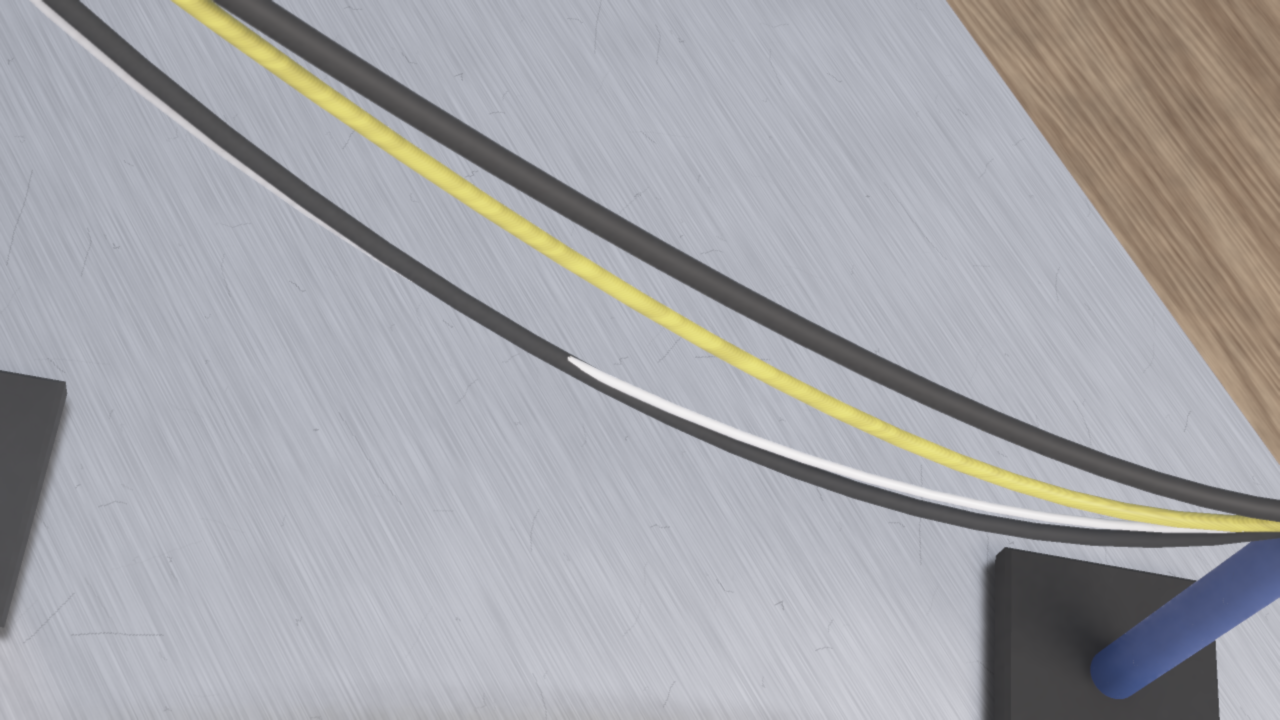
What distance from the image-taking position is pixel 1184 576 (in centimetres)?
81.1

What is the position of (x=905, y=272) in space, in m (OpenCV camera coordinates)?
(0.121, -0.040, 0.852)

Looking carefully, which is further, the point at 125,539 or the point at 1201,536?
the point at 125,539

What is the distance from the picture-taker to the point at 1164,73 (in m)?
2.120

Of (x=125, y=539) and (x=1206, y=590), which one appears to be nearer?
(x=1206, y=590)

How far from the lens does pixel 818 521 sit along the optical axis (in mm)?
786

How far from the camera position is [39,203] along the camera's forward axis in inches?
30.56

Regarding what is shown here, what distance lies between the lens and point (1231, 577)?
66.0 cm

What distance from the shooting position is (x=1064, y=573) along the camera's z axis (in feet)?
2.567

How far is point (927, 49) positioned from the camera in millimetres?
914

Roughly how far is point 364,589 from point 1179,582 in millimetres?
342

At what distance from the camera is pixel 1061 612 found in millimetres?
774

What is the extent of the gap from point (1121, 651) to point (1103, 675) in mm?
20

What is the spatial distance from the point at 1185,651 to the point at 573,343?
27.8 cm

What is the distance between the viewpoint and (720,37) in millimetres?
890

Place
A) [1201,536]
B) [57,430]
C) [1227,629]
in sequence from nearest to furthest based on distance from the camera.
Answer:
[1201,536] < [1227,629] < [57,430]

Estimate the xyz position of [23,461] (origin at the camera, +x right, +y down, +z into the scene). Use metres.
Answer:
(-0.234, 0.039, 0.710)

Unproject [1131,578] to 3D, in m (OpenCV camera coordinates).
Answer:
(0.207, 0.092, 0.788)

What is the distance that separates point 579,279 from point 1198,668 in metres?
0.308

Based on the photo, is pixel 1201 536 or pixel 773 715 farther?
pixel 773 715

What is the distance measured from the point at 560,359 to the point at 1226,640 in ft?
1.254

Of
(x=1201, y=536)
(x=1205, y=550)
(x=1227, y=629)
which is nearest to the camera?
(x=1201, y=536)

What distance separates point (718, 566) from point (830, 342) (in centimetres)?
24.4
